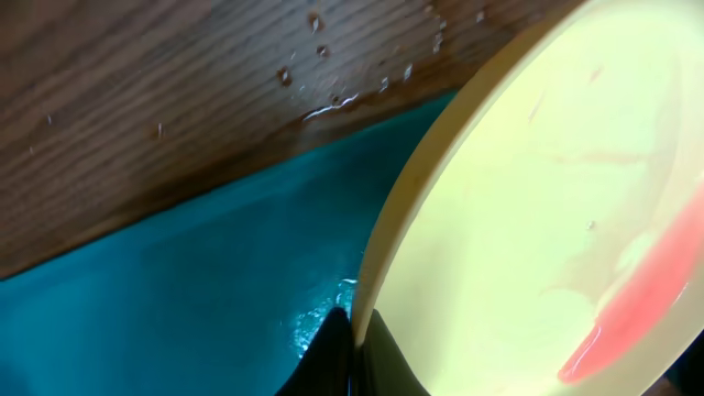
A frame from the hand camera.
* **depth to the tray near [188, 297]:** 22 centimeters
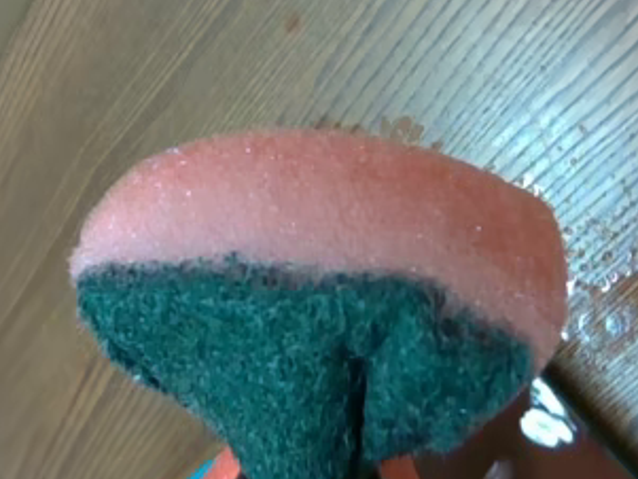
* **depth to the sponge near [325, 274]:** 7 centimeters
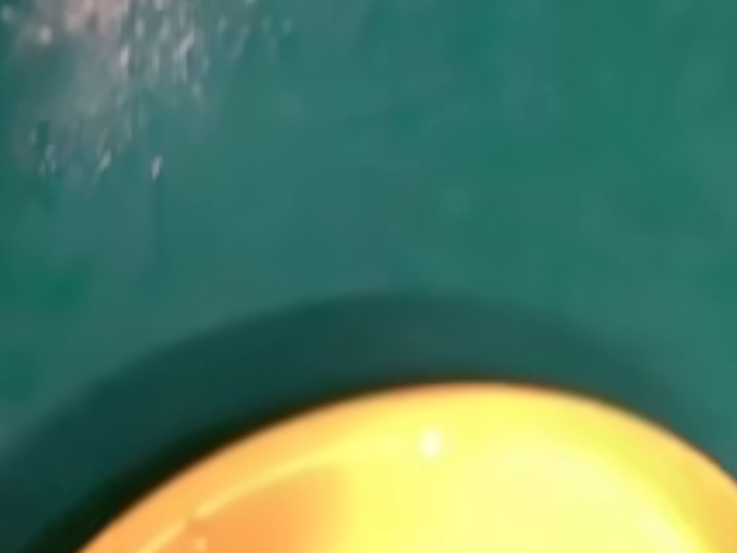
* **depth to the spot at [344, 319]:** 20 centimeters
